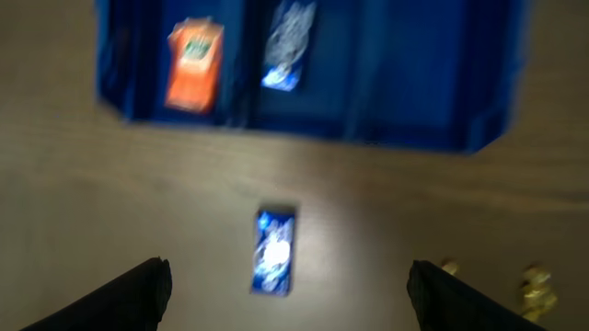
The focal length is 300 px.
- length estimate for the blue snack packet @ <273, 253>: 3 inches
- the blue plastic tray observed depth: 11 inches
